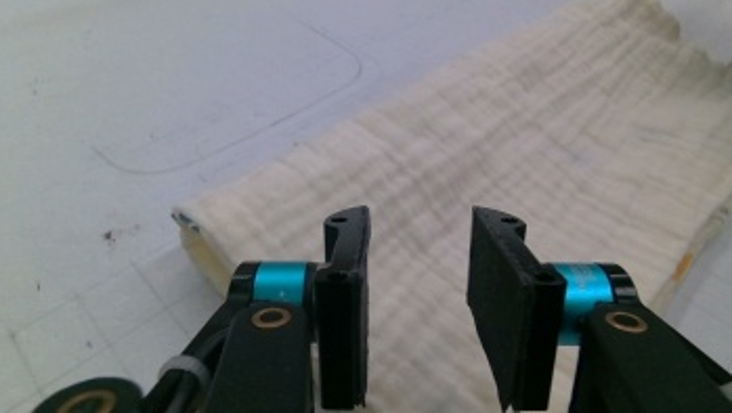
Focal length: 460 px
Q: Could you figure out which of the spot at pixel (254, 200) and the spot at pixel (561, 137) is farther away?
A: The spot at pixel (561, 137).
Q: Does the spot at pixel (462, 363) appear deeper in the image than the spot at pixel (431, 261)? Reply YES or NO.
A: NO.
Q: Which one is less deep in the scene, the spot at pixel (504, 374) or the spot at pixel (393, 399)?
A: The spot at pixel (504, 374).
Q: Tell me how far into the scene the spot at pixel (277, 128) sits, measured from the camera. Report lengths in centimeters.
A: 21.6 centimeters.
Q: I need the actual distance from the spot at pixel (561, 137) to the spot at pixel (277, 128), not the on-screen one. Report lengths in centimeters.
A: 13.8 centimeters.
